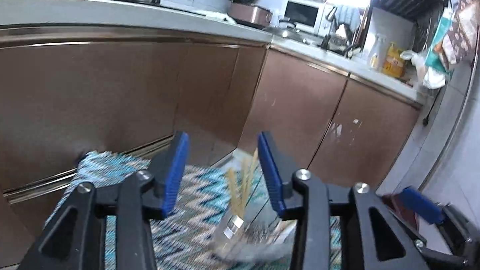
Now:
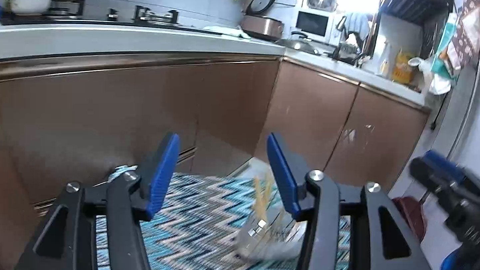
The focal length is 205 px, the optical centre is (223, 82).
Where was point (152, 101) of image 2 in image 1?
[125, 81]
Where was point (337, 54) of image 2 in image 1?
[326, 44]
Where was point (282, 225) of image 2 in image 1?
[264, 223]
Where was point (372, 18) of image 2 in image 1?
[363, 12]
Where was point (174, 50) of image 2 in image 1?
[150, 26]
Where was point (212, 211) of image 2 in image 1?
[186, 205]
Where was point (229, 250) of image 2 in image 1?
[204, 249]
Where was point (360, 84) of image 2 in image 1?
[349, 75]
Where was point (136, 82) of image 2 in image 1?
[108, 59]
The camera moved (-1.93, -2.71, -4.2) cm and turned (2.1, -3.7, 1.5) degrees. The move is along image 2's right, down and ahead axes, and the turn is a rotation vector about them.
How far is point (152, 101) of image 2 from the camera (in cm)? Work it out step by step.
Match in image 1: (125, 81)
Lens distortion: too large to triangulate
Depth ≈ 47.9 cm
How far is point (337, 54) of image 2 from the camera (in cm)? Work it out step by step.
Match in image 1: (326, 44)
Lens distortion: too large to triangulate
Depth ≈ 93.1 cm
